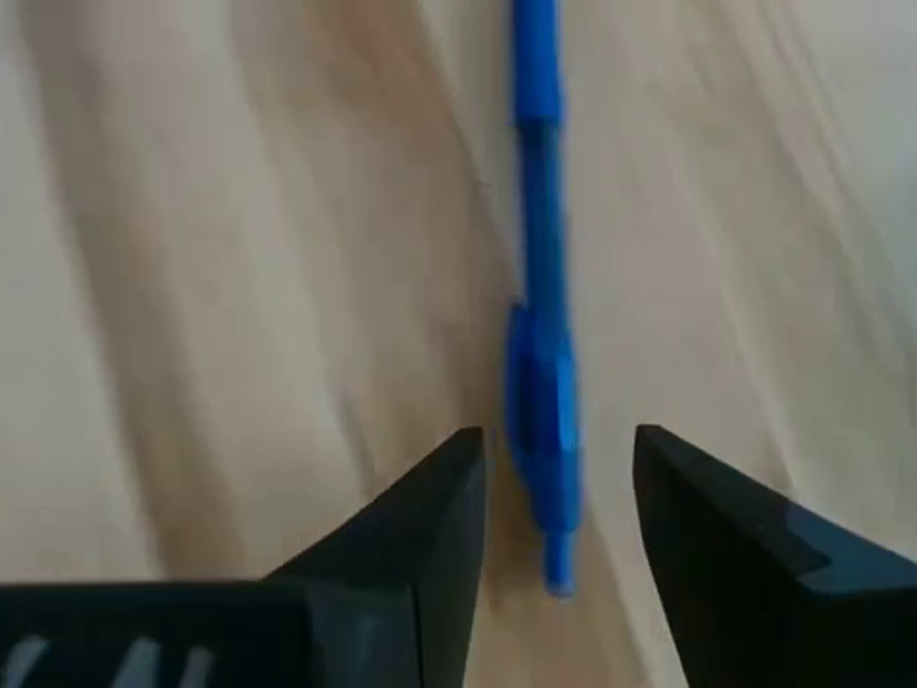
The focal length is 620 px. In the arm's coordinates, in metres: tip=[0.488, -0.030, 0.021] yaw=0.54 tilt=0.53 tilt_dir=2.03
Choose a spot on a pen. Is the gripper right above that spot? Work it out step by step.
Pen: at (537, 287)
Where the gripper would land: (556, 453)
Gap right in the picture ≈ -0.004 m
Gap up in the picture ≈ 0.034 m
Picture right, in the arm's axes = (cos(yaw), sin(yaw)) = (cos(0.54), sin(0.54)) = (0.858, 0.514)
Picture up, in the arm's axes = (-sin(yaw), cos(yaw)) = (-0.514, 0.858)
Move = gap right · picture right + gap up · picture up = -0.004 · (0.858, 0.514) + 0.034 · (-0.514, 0.858) = (-0.021, 0.027) m
Target = tip + move = (0.488, -0.030) + (-0.021, 0.027) = (0.467, -0.003) m
Length of the move = √((-0.021)² + 0.027²) = 0.034 m
Lined up (within 0.02 m)? 0.034 ≥ 0.02, so no
